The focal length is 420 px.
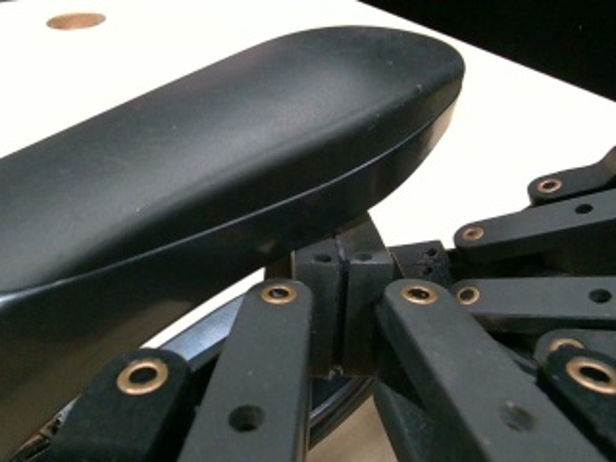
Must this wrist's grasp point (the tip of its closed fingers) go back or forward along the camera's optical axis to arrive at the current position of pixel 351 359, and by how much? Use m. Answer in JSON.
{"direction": "back", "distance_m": 0.026}

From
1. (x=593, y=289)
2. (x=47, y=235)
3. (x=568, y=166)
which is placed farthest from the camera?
(x=568, y=166)

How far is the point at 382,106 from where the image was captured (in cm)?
7.4

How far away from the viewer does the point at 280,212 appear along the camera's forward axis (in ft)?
0.225

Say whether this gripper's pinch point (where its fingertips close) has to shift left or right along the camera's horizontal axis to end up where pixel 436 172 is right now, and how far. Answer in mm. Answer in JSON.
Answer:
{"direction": "right", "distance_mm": 60}

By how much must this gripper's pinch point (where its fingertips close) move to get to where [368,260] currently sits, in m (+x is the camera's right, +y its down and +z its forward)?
(0.005, -0.001, -0.031)

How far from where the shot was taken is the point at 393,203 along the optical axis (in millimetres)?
201

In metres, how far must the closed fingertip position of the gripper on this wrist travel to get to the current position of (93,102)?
0.216

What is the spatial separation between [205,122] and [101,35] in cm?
33.5

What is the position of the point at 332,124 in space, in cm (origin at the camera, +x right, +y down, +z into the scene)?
(0.4, -1.8, 7.0)

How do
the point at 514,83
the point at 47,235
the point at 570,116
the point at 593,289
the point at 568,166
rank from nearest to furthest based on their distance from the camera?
the point at 47,235 < the point at 593,289 < the point at 568,166 < the point at 570,116 < the point at 514,83

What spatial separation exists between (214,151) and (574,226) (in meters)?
0.074

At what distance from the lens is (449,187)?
211 millimetres

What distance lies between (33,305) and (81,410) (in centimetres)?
1.5

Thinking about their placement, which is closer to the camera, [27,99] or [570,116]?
[27,99]

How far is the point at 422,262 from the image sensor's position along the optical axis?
0.090m

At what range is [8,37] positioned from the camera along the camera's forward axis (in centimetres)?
32.0

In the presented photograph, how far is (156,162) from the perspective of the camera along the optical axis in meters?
0.062

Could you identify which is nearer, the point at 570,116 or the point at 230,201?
the point at 230,201

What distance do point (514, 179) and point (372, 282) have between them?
6.77 inches

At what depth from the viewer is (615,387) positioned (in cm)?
5.5

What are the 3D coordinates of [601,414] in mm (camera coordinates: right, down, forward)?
(36, 22, 51)

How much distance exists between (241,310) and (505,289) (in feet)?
0.175

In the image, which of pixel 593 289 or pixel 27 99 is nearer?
pixel 593 289

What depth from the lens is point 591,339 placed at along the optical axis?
0.237 ft

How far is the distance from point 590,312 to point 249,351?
0.059 m

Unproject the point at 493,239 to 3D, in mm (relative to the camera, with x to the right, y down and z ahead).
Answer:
(42, 2, 95)
